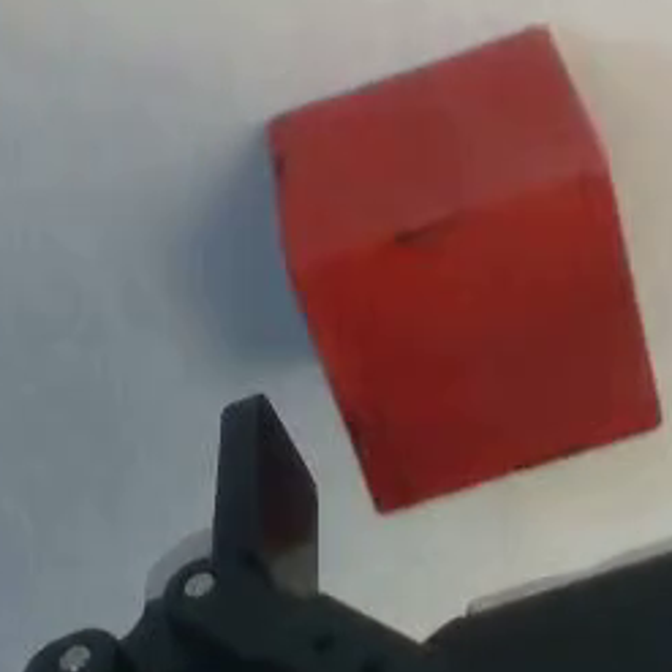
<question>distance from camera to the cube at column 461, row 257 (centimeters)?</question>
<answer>around 23.9 cm</answer>
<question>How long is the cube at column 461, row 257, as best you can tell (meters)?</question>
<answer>around 0.066 m</answer>
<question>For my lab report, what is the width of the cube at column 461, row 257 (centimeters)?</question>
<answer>around 4.7 cm</answer>
